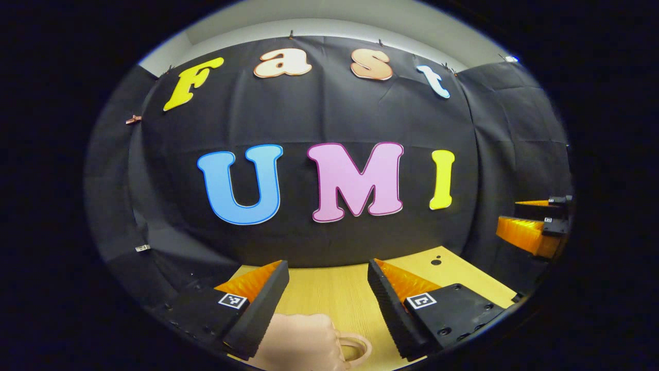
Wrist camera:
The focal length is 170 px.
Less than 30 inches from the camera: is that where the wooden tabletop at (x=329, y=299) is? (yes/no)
Yes
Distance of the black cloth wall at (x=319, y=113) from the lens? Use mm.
548 millimeters
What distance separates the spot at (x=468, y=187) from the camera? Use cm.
65.9 centimeters
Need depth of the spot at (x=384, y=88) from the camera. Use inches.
22.3 inches
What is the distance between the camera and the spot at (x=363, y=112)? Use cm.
56.6 centimeters
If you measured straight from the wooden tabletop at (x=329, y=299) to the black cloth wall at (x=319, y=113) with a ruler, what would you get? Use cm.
77.3 centimeters
